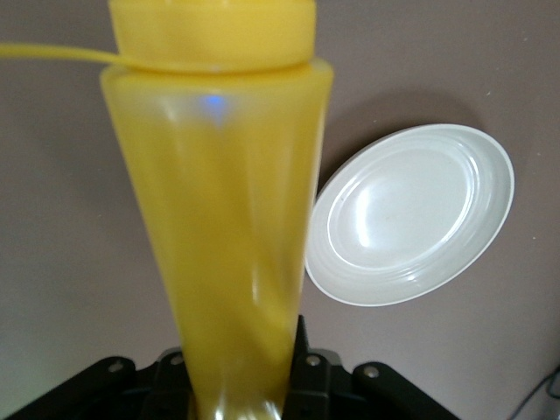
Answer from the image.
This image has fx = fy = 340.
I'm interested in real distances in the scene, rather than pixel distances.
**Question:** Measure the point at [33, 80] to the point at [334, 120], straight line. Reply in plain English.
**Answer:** My estimate is 20.2 cm.

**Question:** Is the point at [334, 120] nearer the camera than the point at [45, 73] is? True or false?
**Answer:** false

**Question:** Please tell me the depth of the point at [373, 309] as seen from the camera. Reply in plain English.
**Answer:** I'd estimate 40.2 cm.

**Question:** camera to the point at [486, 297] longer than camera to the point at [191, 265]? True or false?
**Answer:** true

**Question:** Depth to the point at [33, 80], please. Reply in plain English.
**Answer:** 20.9 cm.

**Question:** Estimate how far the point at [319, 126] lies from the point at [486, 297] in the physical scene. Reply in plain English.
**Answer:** Close to 34.9 cm.

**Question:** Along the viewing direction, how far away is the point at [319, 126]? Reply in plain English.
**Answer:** The point at [319, 126] sits about 24.8 cm away.

